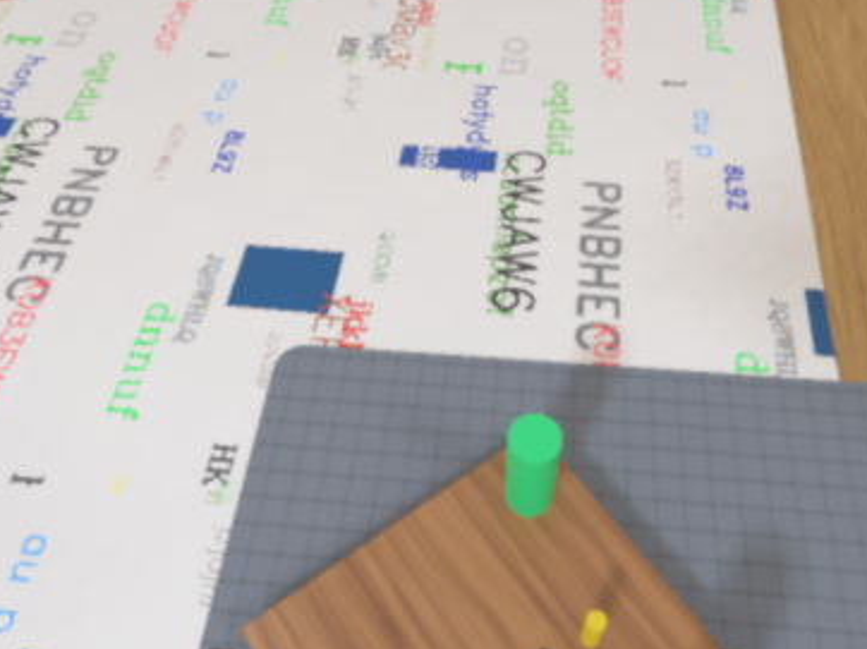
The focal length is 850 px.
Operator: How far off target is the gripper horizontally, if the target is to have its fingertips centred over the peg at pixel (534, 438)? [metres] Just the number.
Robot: 0.121
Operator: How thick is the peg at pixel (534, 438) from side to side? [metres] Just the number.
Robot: 0.022
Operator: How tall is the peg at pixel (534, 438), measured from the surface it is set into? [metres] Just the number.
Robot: 0.058
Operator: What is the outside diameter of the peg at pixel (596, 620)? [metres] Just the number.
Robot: 0.008
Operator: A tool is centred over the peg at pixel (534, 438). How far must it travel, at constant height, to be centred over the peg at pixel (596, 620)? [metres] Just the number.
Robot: 0.067
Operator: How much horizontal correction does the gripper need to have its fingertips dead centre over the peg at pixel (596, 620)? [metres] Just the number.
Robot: 0.073
